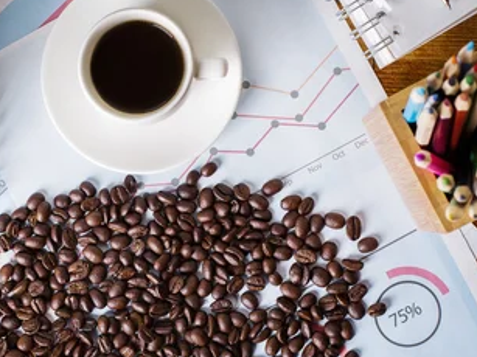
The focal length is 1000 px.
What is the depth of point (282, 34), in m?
0.611
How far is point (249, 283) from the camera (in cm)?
61.6
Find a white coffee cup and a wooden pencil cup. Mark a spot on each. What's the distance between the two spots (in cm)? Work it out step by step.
White coffee cup: pixel (188, 64), depth ≈ 55.4 cm
Wooden pencil cup: pixel (417, 177), depth ≈ 55.3 cm
Offset in the image plane ≈ 14.1 cm
Depth offset = 55.4 - 55.3 = 0.1 cm
Distance = √(offset in the image plane² + depth offset²) = √(14.1² + 0.1²) = 14.1 cm
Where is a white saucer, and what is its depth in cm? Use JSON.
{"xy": [142, 135], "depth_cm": 57.8}
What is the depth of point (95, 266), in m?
0.621
